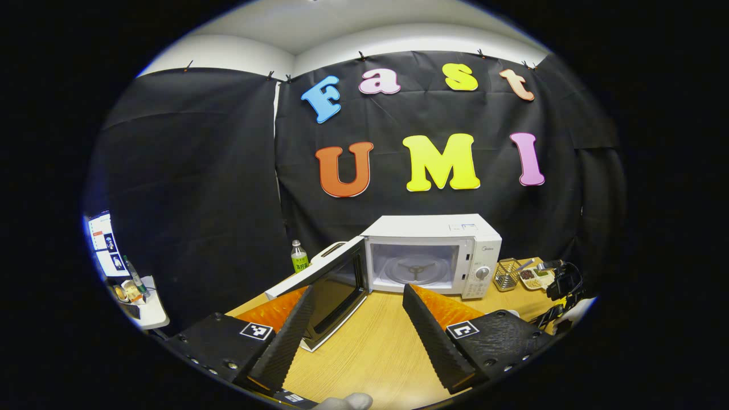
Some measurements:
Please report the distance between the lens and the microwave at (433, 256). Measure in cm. 61.5
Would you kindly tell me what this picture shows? A fisheye view shows a two-jawed gripper in front of an open white microwave on a wooden table, with colourful letters on a black curtain behind it.
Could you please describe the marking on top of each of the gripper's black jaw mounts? Each one has a square black-and-white marker tag on it.
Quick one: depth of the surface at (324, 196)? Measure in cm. 88.8
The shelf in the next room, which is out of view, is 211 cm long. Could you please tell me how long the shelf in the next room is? 211 cm
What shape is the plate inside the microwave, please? Round and flat
